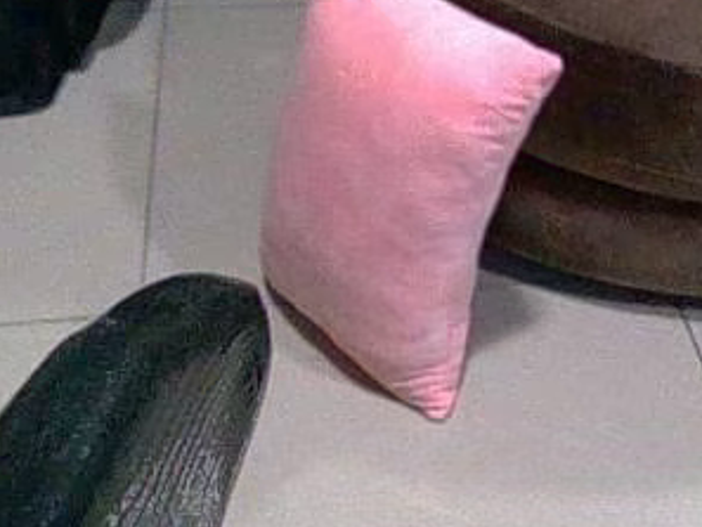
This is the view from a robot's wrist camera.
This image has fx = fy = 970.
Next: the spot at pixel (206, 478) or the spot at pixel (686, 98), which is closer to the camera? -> the spot at pixel (206, 478)
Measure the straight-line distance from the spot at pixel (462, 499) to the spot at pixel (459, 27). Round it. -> 0.41m
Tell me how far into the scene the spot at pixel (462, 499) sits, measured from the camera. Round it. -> 0.85m
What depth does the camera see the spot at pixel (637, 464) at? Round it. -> 0.87m
